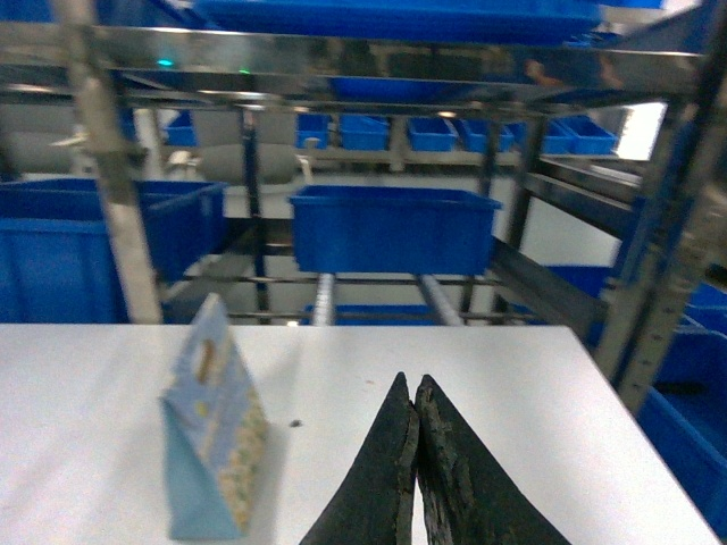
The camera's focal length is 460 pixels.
Seen from the camera, the point at column 277, row 363 lies at a depth of 53.4 centimetres.
Along the camera's viewing axis, the point at column 267, row 432 is 44.2 centimetres out.
From where the picture was taken, the point at column 284, row 522 is about 36.3 centimetres away.
